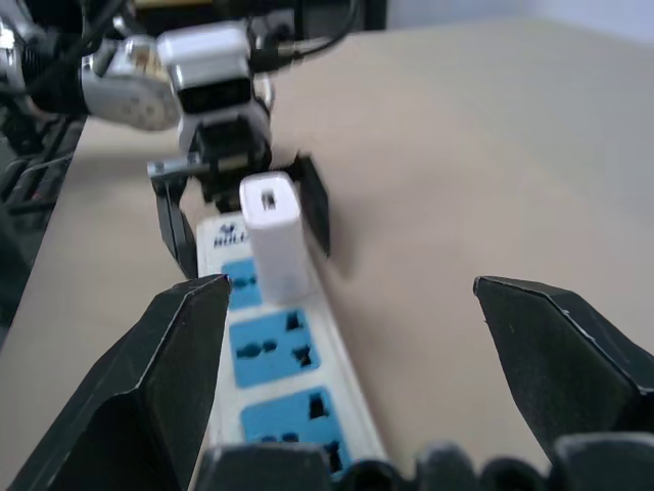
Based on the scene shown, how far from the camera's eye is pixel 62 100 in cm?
30.6

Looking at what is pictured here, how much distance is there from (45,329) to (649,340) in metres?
0.324

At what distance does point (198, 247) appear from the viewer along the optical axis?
0.219 meters

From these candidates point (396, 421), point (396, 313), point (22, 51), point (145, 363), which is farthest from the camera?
point (22, 51)

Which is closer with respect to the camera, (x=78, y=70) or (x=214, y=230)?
(x=214, y=230)

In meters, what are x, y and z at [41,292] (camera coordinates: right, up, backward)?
(-0.177, -0.030, -0.252)

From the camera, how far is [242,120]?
26.0 cm

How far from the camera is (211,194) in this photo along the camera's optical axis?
26.1cm

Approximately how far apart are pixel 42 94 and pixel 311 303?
27.3 centimetres

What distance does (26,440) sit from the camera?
0.591 feet

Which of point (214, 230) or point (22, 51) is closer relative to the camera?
point (214, 230)

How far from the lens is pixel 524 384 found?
8.2 centimetres

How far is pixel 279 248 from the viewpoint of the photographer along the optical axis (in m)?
0.170

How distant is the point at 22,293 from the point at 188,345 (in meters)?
0.244

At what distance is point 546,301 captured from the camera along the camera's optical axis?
75 mm

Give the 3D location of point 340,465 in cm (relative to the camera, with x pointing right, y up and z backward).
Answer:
(0.7, -7.6, -13.8)

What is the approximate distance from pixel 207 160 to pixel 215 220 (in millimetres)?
37

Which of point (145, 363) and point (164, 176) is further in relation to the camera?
point (164, 176)

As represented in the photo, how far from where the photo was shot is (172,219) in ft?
0.752

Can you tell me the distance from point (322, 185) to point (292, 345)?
0.376ft

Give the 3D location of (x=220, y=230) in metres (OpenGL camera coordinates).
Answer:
(-0.057, 0.008, -0.227)

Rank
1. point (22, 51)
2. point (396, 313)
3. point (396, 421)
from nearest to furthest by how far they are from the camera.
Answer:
point (396, 421), point (396, 313), point (22, 51)
